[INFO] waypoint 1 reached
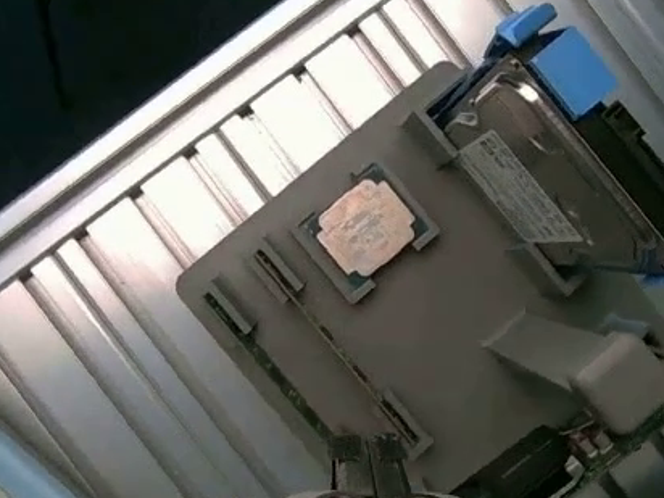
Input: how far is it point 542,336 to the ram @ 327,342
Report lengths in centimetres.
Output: 11.7 cm.
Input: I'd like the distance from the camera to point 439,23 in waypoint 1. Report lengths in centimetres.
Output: 37.7 cm.
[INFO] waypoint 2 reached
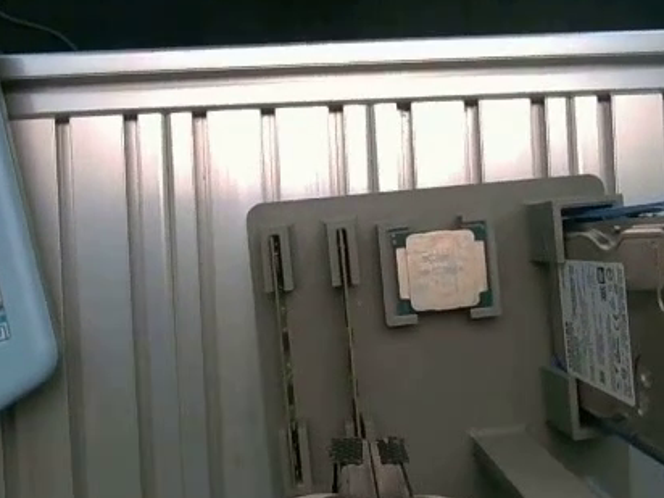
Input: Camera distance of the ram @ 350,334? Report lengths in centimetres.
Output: 35.8 cm.
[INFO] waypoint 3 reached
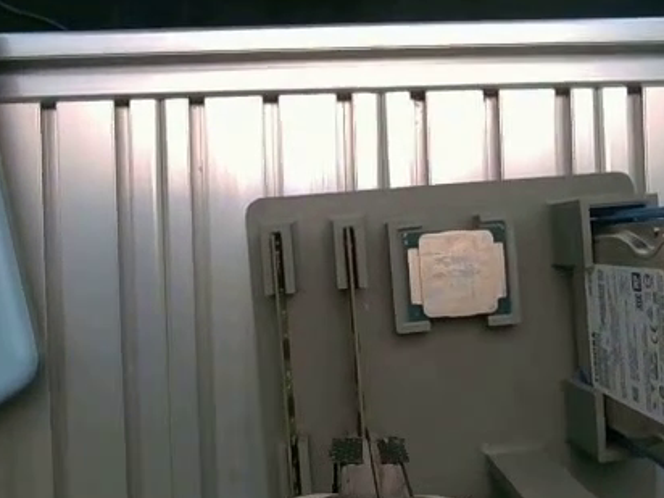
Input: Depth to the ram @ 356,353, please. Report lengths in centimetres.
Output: 33.0 cm.
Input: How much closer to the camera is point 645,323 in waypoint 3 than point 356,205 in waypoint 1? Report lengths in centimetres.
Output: 9.3 cm.
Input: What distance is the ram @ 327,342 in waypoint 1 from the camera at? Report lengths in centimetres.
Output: 36.2 cm.
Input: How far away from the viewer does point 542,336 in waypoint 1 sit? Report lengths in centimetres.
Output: 31.8 cm.
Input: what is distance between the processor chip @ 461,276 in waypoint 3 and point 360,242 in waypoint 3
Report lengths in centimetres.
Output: 5.5 cm.
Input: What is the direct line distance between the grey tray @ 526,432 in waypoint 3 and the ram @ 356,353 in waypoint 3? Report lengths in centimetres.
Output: 10.0 cm.
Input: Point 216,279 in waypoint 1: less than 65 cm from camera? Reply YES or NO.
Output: YES.
